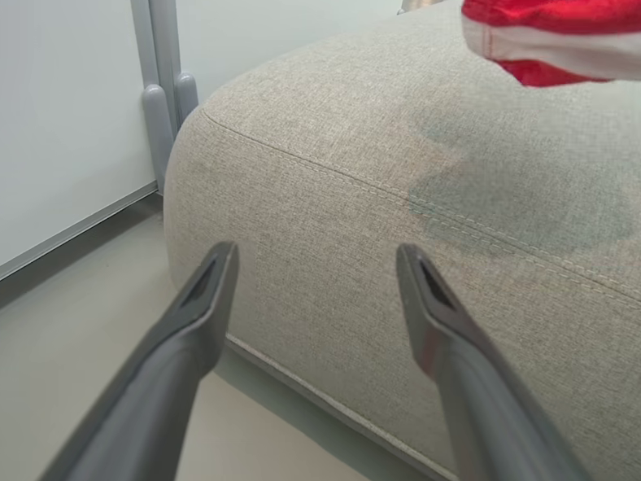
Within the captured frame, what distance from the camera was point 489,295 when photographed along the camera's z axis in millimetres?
250

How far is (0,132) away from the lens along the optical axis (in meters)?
0.422

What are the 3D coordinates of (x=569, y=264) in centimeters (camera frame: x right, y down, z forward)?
(14.9, 1.4, 24.0)

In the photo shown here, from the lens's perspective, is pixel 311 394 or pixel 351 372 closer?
pixel 351 372

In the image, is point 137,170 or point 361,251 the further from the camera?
point 137,170

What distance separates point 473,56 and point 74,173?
51.4 cm

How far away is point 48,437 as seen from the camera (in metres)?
0.416

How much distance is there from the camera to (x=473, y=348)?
7.4 cm

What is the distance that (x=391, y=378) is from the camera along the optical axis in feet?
1.015

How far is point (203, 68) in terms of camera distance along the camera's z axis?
0.662m

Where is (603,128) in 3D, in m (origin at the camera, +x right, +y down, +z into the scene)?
(0.226, -0.089, 0.316)

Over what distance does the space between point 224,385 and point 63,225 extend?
32.0cm

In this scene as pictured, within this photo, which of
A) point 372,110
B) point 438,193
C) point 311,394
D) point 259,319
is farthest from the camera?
point 311,394

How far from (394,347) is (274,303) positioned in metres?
0.106

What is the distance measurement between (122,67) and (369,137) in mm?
415

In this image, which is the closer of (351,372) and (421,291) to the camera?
(421,291)

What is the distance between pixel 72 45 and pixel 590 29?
20.48 inches

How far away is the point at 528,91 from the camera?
35.0 centimetres

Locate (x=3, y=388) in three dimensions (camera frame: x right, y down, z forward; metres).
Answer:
(-0.370, 0.174, 0.445)

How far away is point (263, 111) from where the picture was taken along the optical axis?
0.324m

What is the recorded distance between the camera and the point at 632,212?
25.3 cm

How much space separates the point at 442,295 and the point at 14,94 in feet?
1.712

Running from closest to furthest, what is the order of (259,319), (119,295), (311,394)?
(259,319)
(311,394)
(119,295)
